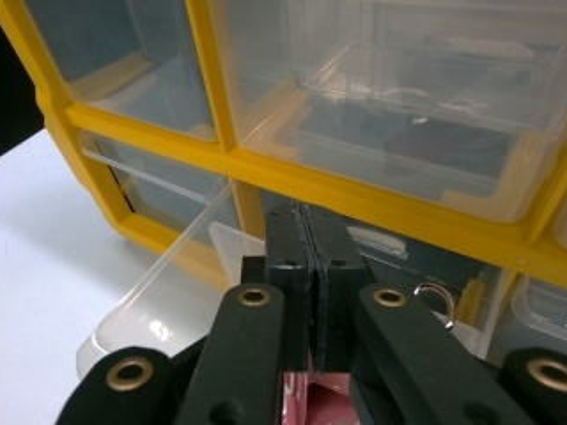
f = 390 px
**Question:** camera to pixel [211, 224] distance pls
(Unit: meters)
**Answer:** 0.174 meters

**Question:** camera to pixel [559, 257] distance pls
(Unit: meters)
**Answer:** 0.120 meters

**Question:** camera to pixel [403, 23] distance pls
(Unit: meters)
**Answer:** 0.104 meters

**Question:** camera to pixel [316, 280] distance pls
(Unit: meters)
**Answer:** 0.083 meters

**Question:** camera to pixel [185, 162] distance pls
(Unit: meters)
**Answer:** 0.193 meters

**Question:** camera to pixel [142, 193] distance pls
(Unit: meters)
**Answer:** 0.263 meters

